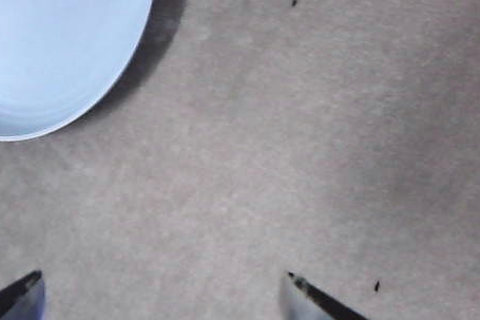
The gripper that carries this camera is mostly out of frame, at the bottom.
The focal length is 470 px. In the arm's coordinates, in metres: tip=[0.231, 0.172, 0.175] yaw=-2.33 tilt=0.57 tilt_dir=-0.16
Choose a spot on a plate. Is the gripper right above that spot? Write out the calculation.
Plate: at (20, 30)
Going straight down, the gripper lands at: (265, 269)
Gap right in the picture ≈ -0.169 m
Gap up in the picture ≈ 0.161 m
Picture right, in the arm's axes = (cos(yaw), sin(yaw)) = (cos(-2.33), sin(-2.33)) = (-0.688, -0.725)
Picture up, in the arm's axes = (-sin(yaw), cos(yaw)) = (0.725, -0.688)
Move = gap right × picture right + gap up × picture up = -0.169 × (-0.688, -0.725) + 0.161 × (0.725, -0.688) = (0.233, 0.012) m
Target = tip + move = (0.231, 0.172) + (0.233, 0.012) = (0.464, 0.184) m
Distance to move = √(0.233² + 0.012²) = 0.233 m
Lined up (within 0.02 m)? 0.233 ≥ 0.02, so no
